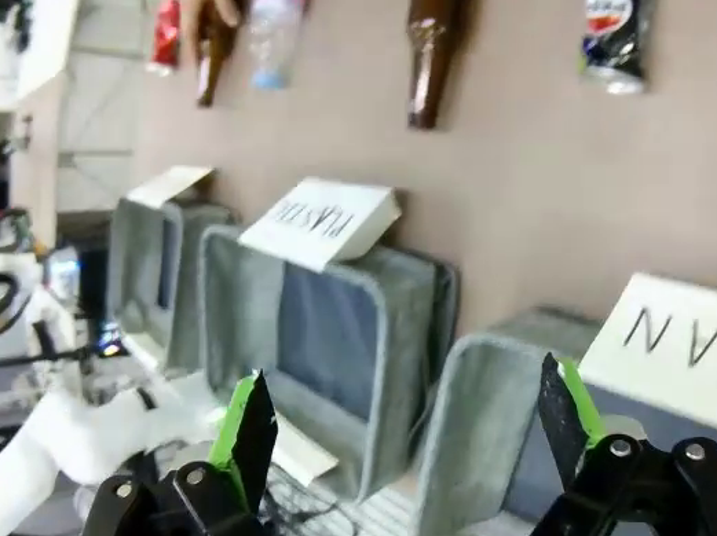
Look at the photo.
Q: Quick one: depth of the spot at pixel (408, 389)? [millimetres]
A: 381 millimetres
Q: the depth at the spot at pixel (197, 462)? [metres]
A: 0.101 metres
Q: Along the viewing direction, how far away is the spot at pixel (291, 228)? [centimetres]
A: 42.6 centimetres
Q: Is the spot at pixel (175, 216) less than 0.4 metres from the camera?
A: nope
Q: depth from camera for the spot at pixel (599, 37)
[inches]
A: 11.0 inches
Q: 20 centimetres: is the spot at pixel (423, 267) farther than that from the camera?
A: yep
